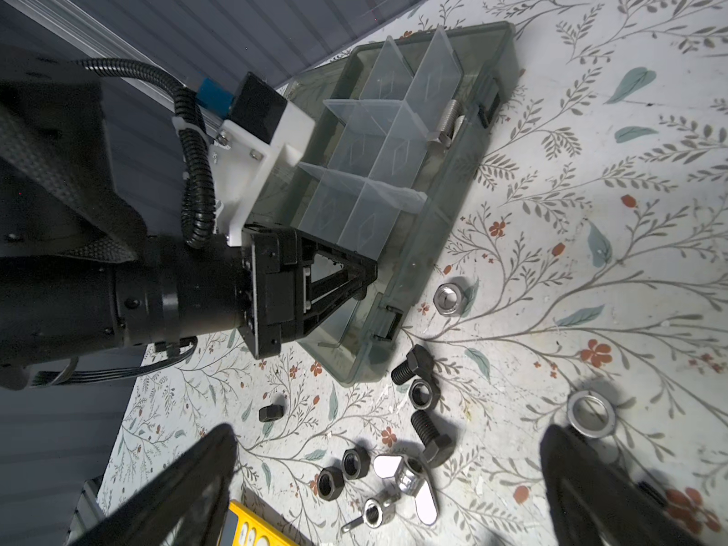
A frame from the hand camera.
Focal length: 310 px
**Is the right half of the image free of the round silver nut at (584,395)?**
no

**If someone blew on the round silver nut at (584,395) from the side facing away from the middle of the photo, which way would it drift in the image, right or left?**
left

